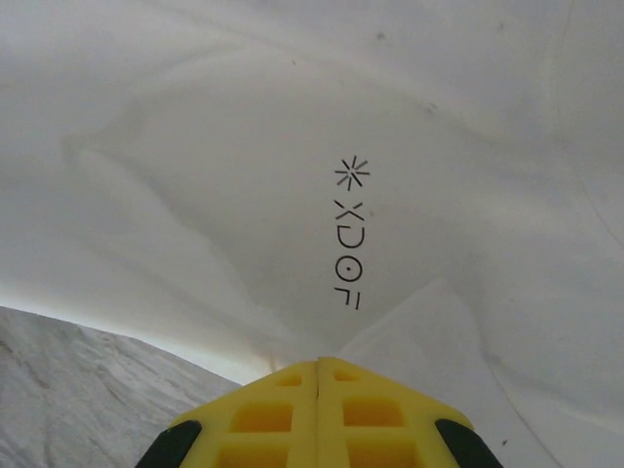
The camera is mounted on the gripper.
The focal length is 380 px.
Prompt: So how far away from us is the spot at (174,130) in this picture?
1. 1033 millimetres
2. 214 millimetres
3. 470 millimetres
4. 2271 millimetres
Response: 2

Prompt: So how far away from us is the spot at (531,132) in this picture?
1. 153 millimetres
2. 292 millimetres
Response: 1

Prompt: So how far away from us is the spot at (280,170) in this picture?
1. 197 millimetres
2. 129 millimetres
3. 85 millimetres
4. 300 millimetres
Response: 1

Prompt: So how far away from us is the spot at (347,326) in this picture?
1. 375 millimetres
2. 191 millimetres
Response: 2

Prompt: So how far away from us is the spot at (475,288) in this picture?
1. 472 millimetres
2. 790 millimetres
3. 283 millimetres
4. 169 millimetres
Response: 4

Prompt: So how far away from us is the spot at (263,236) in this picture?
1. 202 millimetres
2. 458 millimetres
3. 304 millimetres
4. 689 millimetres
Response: 1

